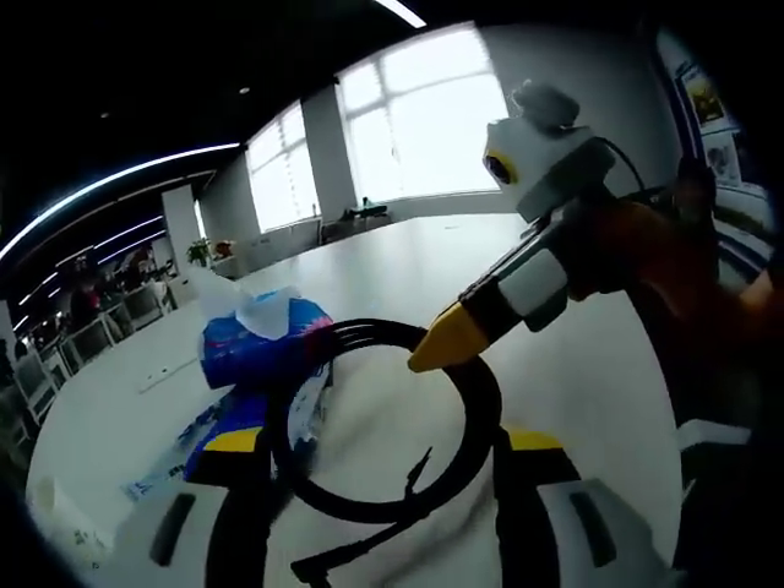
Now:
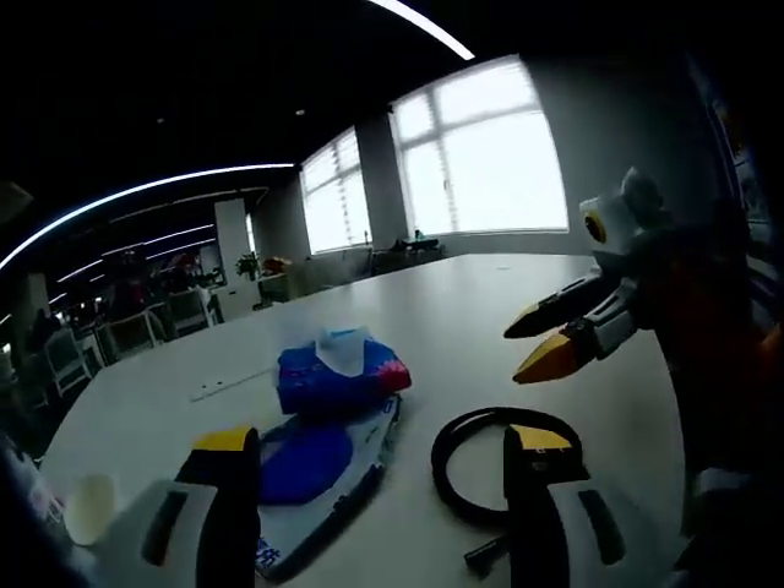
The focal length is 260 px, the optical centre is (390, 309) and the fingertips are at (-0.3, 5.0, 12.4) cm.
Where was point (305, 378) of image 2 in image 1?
[230, 347]
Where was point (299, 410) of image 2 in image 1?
[228, 383]
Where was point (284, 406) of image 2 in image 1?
[210, 379]
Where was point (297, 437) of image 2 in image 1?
[230, 415]
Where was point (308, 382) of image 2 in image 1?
[232, 351]
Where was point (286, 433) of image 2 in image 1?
[220, 411]
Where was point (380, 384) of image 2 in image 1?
[306, 343]
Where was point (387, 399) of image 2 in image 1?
[320, 364]
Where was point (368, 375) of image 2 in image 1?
[293, 335]
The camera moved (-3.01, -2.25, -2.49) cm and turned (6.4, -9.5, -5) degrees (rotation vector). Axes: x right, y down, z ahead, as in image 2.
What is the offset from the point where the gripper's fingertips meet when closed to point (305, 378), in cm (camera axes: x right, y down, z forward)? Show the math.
Same point in image 1: (230, 347)
Lens distortion: too large to triangulate
Estimated depth ~ 24.0 cm
Right of the camera ~ -8.3 cm
Down from the camera ~ 6.8 cm
From the fingertips = (right, down, depth) - fingertips = (-8.3, 6.8, 24.0) - (-0.3, 5.0, 12.4) = (-8.0, 1.8, 11.6) cm
Between the fingers? no
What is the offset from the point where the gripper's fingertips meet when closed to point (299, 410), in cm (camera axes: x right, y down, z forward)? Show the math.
Same point in image 1: (228, 383)
Lens distortion: too large to triangulate
Estimated depth ~ 23.3 cm
Right of the camera ~ -9.0 cm
Down from the camera ~ 10.1 cm
From the fingertips = (right, down, depth) - fingertips = (-9.0, 10.1, 23.3) - (-0.3, 5.0, 12.4) = (-8.7, 5.1, 10.9) cm
Between the fingers? no
